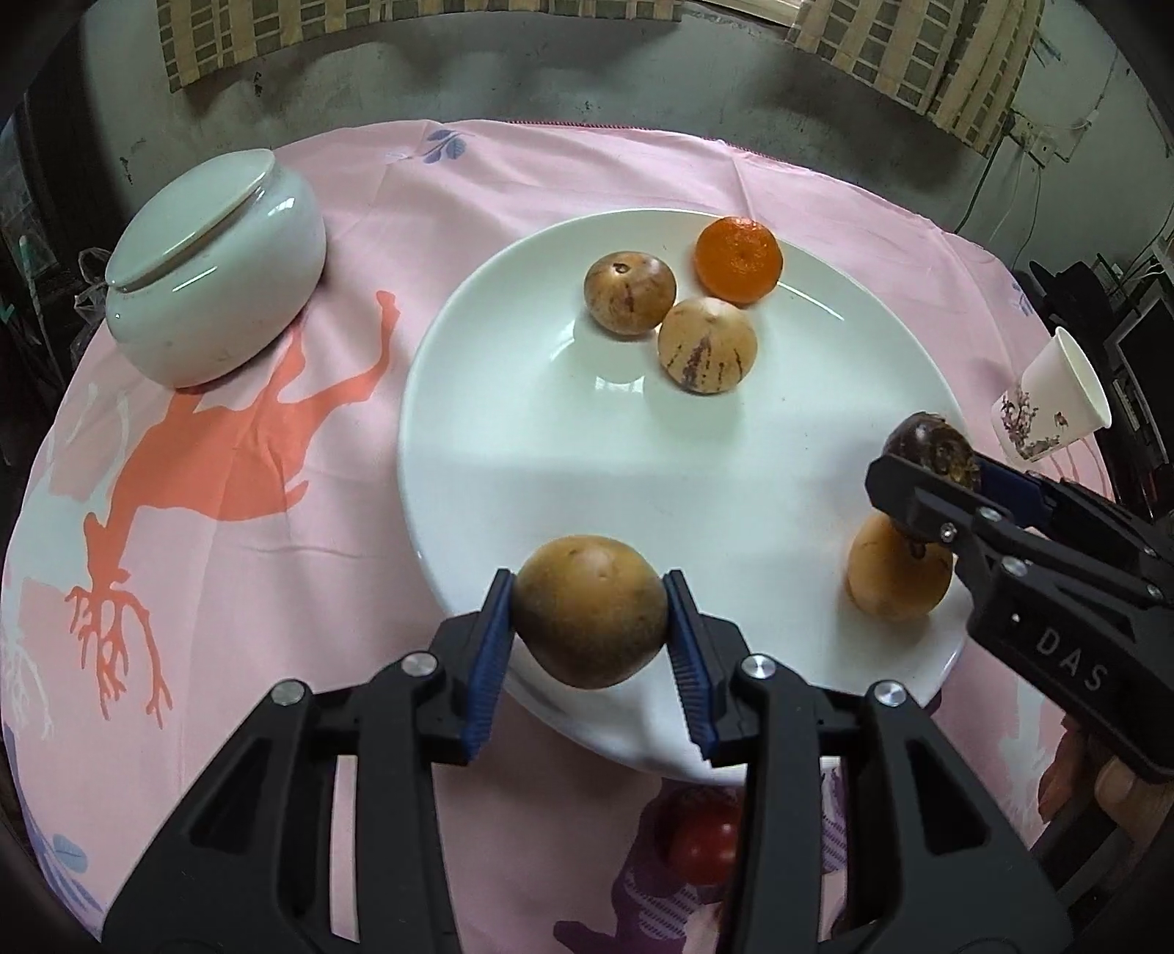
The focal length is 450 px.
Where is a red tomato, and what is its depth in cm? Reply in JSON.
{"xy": [701, 841], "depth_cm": 9.7}
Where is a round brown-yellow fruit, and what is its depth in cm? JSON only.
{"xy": [588, 588], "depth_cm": 10.0}
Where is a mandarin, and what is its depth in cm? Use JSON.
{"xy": [738, 259], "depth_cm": 19.3}
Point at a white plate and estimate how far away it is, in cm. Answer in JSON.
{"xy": [514, 456], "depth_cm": 16.5}
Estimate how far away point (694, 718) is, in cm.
7.5
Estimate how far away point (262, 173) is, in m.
0.134
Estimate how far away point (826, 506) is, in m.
0.171
